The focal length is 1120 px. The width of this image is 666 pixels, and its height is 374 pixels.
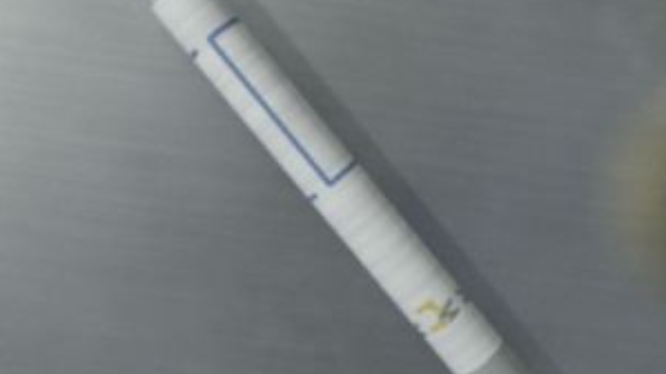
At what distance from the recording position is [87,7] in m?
0.25

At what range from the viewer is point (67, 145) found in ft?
0.83

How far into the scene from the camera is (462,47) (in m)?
0.25

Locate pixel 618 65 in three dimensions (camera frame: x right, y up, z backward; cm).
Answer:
(6.3, 2.7, -24.8)

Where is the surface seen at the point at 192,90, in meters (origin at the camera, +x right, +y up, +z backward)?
(-0.031, 0.021, -0.250)

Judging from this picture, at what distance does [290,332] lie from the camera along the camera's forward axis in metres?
0.25

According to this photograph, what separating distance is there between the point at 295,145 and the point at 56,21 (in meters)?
0.06

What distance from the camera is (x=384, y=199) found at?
242mm

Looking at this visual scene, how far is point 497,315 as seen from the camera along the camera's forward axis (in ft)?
0.83

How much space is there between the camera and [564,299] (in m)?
0.25

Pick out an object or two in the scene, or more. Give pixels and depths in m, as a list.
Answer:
- marker [326,174]: 0.238 m

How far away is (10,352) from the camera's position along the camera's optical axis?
255mm
